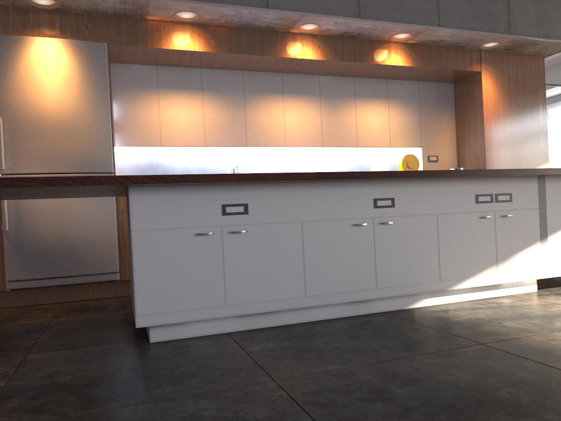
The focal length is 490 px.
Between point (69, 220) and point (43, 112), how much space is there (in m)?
1.01

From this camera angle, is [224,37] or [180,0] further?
[224,37]

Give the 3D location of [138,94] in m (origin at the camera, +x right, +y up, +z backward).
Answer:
(-1.77, 1.38, -5.29)

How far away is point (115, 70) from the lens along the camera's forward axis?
5208 mm

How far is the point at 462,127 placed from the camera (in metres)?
6.62

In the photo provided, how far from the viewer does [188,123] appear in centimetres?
547

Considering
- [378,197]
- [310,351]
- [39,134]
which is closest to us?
[310,351]

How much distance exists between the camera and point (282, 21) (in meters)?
5.01

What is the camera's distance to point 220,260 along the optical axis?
9.57 feet

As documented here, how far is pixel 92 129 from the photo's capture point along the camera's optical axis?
457cm

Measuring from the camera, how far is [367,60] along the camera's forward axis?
5.66 metres

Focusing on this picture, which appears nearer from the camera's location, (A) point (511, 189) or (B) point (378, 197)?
(B) point (378, 197)

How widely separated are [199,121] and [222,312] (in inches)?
125

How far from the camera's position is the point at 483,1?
5649mm

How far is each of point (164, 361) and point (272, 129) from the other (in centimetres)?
385

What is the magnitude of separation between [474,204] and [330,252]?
1.21 m

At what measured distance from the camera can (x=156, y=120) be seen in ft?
17.6

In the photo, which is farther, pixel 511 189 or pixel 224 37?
pixel 224 37

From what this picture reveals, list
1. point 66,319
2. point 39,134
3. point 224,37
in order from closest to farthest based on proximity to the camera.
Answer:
point 66,319 < point 39,134 < point 224,37

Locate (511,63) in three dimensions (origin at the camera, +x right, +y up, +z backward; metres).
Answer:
(2.77, 2.08, -6.40)

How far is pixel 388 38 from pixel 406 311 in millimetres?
3607

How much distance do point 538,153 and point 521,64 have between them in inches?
47.6

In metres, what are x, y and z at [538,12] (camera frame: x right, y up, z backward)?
(2.90, 2.55, -5.94)
